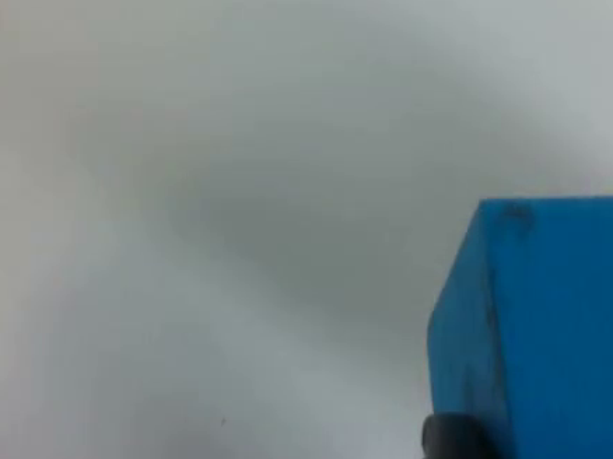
The surface at [280, 393] from the surface at [233, 405], distance? Measure in mm. Leave out the unit.
16
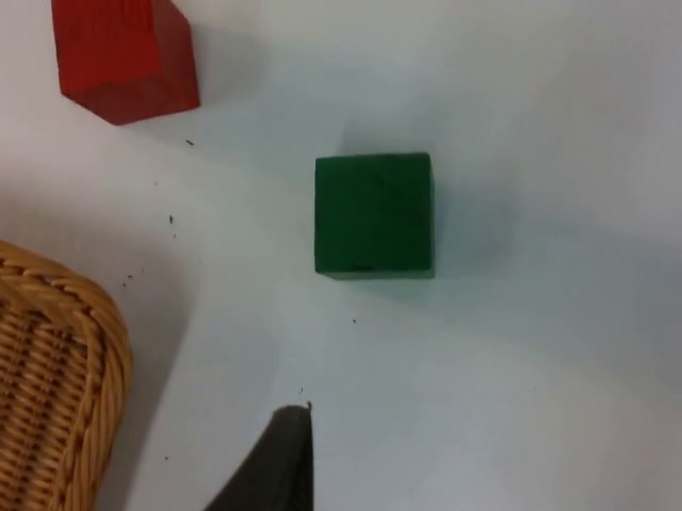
The surface at [395, 275] from the surface at [268, 306], distance? Measure in mm. Leave out the unit.
71
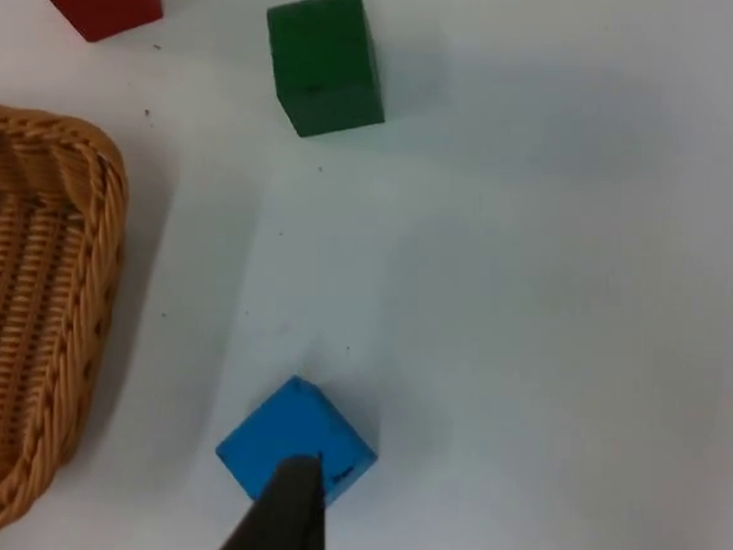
The surface at [616, 62] from the surface at [364, 205], distance? Measure in mm. Leave out the unit.
153
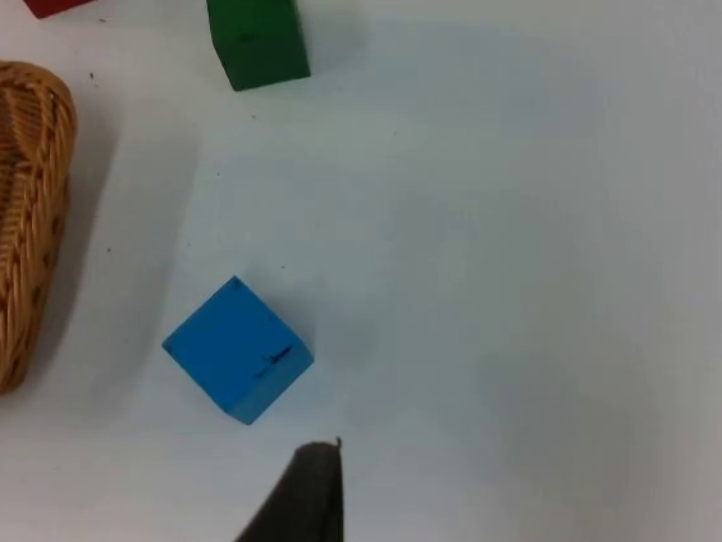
The surface at [644, 435] from the surface at [97, 363], distance? Measure in mm. Leave out the unit.
292
